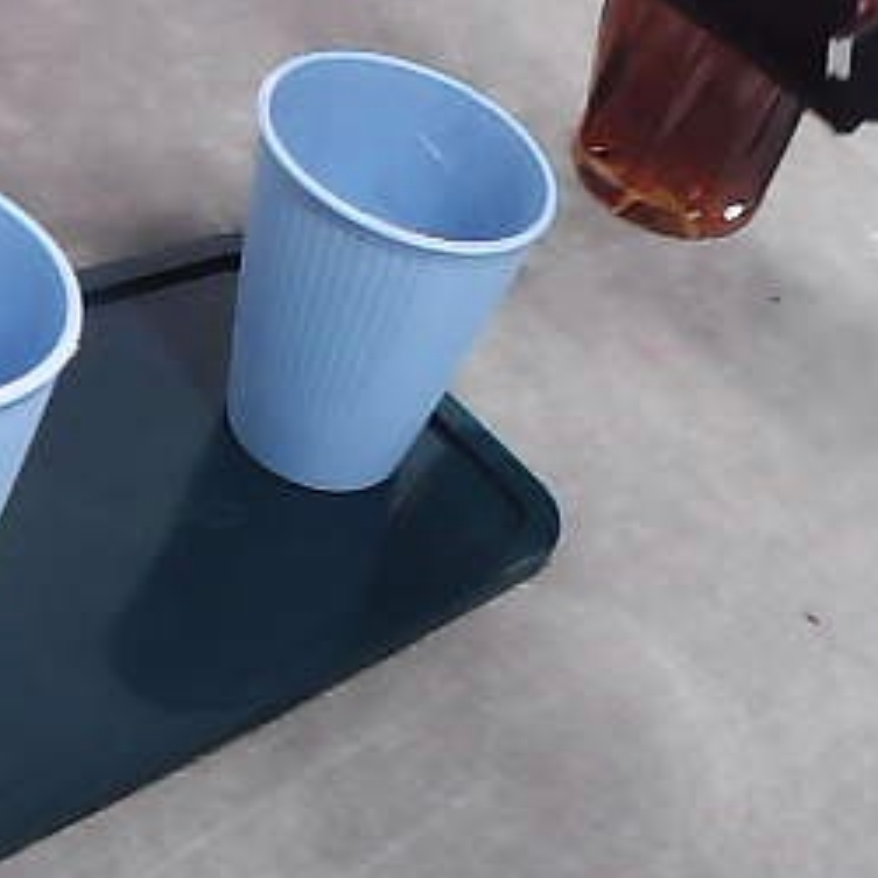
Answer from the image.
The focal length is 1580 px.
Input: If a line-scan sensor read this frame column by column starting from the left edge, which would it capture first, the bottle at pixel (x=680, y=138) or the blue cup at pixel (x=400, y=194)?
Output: the blue cup
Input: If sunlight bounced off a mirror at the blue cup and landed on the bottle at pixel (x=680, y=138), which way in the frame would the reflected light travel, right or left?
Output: right
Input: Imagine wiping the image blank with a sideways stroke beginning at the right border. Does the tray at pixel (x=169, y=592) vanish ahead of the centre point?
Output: no
